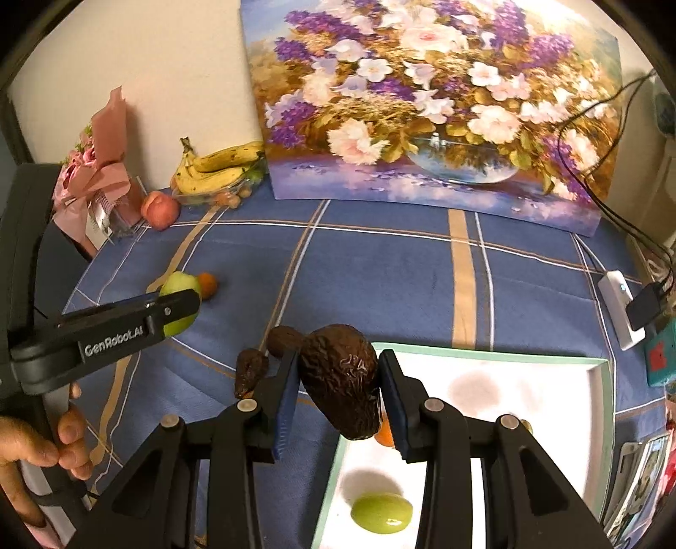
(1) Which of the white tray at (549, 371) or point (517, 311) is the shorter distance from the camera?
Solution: the white tray at (549, 371)
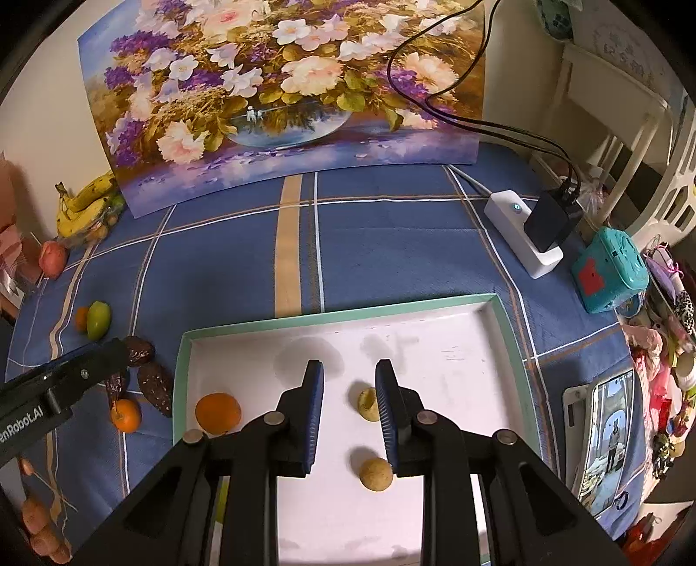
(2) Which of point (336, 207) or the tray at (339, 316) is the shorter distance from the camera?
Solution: the tray at (339, 316)
